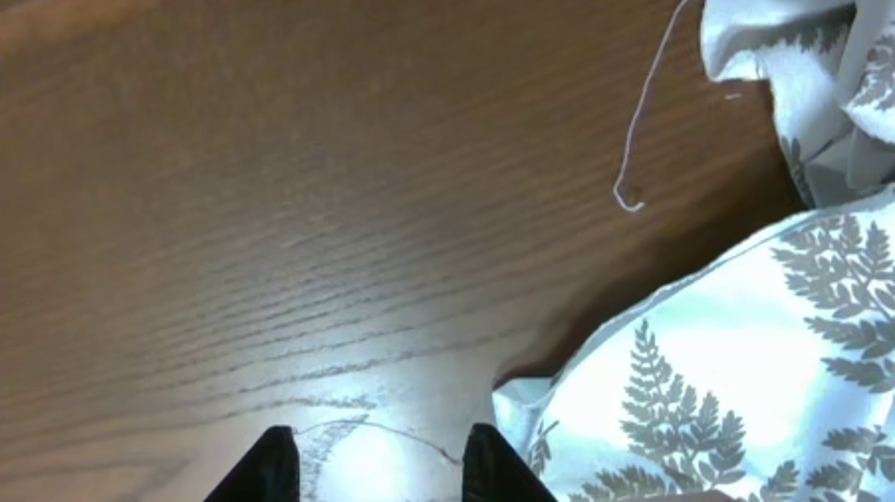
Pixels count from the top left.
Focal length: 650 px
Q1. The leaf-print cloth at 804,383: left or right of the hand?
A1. right

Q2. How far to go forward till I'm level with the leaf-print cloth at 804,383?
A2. 0.111m

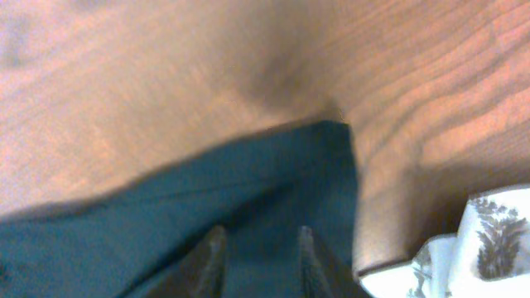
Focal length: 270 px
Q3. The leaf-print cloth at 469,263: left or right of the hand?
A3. right

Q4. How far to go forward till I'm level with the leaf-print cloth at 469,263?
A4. 0.034m

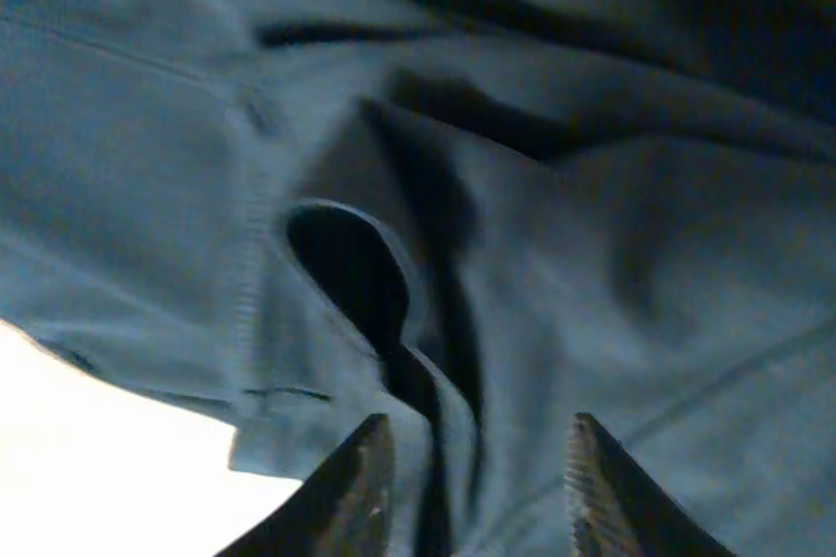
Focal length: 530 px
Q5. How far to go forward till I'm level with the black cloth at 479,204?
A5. 0.065m

